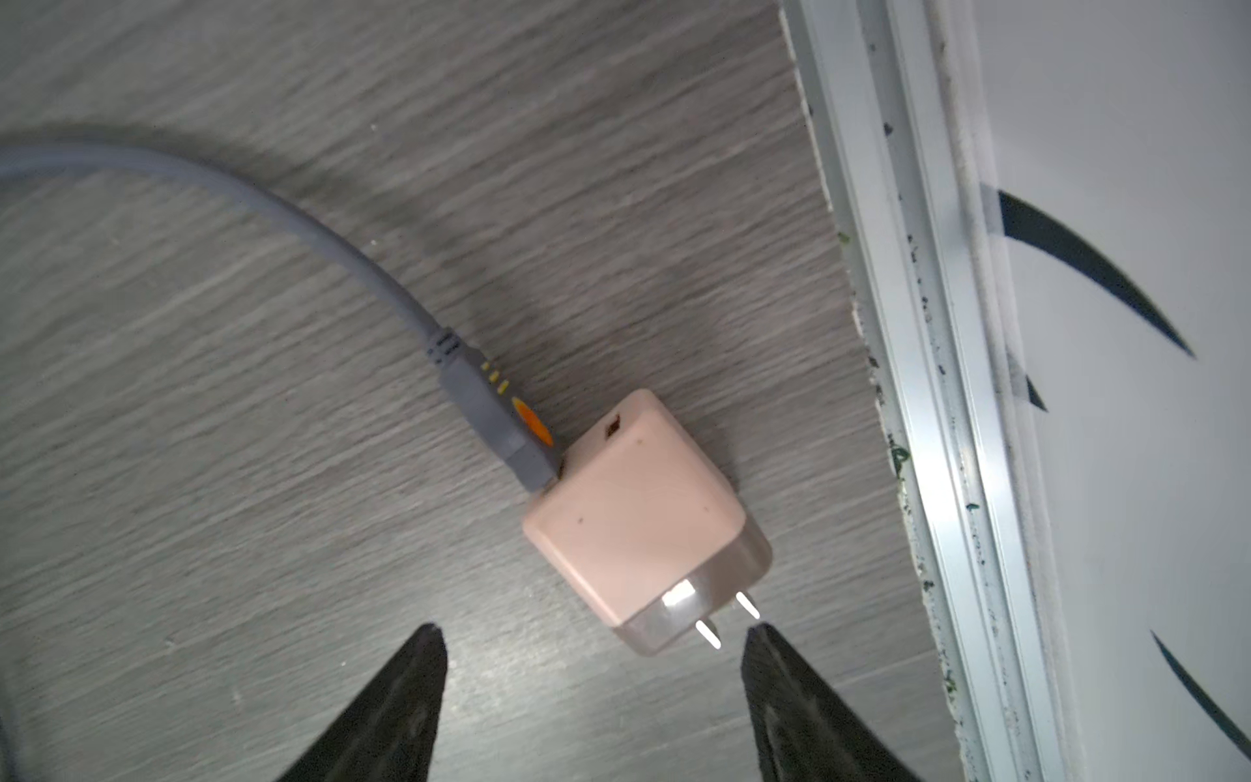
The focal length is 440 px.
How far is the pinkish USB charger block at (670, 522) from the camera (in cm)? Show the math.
Real size ≈ 4.1 cm
Opposite edges: (584, 600), (723, 475)
Apparent size = √((723 - 584)² + (600 - 475)²) = 187 px
Distance = focal length · real size / apparent size = 440 · 4.1 / 187 = 9.6 cm
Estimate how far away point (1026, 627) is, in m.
0.15
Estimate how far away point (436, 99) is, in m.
0.10
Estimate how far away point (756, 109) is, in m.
0.10
